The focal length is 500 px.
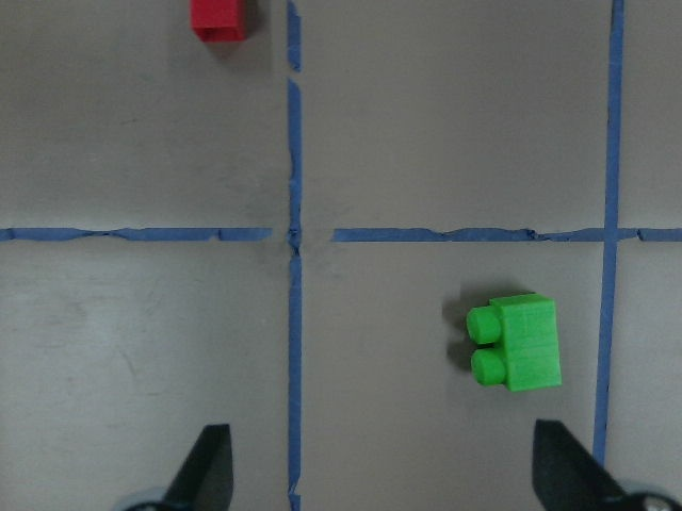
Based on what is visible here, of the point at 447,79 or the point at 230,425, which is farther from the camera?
the point at 230,425

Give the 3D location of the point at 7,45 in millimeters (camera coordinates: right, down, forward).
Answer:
(-244, -153, 358)

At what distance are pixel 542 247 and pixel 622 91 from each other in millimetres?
128

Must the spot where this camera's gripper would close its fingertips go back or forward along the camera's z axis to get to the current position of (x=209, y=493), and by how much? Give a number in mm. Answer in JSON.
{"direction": "back", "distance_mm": 37}

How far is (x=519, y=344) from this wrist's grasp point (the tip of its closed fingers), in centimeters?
21.7

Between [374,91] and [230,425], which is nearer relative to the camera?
[374,91]

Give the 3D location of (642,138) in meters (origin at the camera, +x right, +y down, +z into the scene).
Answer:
(0.222, -0.087, 0.367)

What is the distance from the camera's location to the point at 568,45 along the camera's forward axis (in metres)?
0.360

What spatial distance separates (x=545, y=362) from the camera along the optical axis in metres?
0.347

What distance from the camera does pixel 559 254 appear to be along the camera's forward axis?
37.4cm

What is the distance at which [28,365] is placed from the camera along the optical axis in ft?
1.249

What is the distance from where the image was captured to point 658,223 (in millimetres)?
373

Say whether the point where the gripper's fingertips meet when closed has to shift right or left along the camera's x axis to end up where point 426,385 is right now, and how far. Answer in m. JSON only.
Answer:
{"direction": "right", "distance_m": 0.053}

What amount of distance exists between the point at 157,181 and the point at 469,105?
237mm

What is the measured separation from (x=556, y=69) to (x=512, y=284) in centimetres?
16.1

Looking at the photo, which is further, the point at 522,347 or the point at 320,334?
the point at 320,334

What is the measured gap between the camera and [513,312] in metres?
0.346

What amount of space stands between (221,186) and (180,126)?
0.053m

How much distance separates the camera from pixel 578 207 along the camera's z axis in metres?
0.371

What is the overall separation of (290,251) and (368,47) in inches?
6.29

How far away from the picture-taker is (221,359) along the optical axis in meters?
0.381

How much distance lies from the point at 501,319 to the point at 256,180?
20.3 centimetres

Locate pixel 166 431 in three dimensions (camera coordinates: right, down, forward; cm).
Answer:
(-13.8, 13.8, 38.6)

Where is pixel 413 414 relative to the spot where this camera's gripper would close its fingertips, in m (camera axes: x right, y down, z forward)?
(0.043, 0.066, 0.225)

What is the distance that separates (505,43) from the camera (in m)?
0.359
